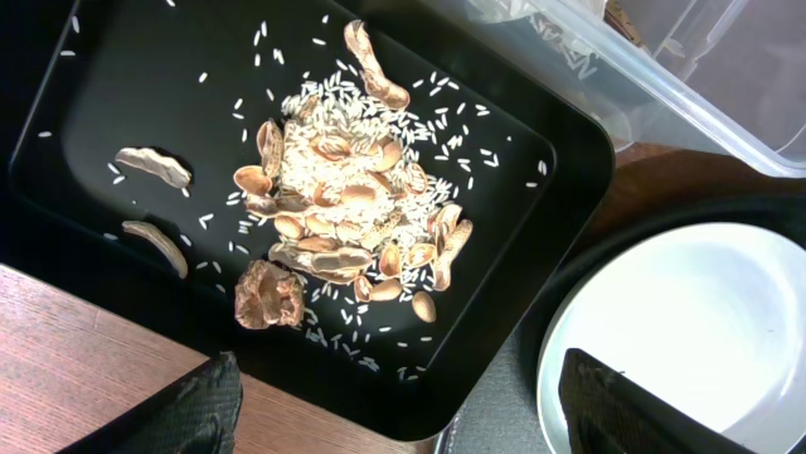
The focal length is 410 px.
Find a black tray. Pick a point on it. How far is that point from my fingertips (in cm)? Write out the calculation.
Where the fingertips would meet: pixel (399, 372), depth ≈ 9.5 cm
Black tray: pixel (121, 98), depth ≈ 20.2 cm
Forward = object depth - fingertip depth = 20.2 - 9.5 = 10.7 cm
Right of the fingertips ≈ -14.0 cm
Down from the fingertips ≈ -9.8 cm
Total distance = √(forward² + right² + down²) = √(10.7² + (-14.0)² + (-9.8)²) = 20.2 cm
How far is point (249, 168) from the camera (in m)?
0.212
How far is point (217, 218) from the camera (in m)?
0.218
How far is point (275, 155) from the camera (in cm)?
20.0
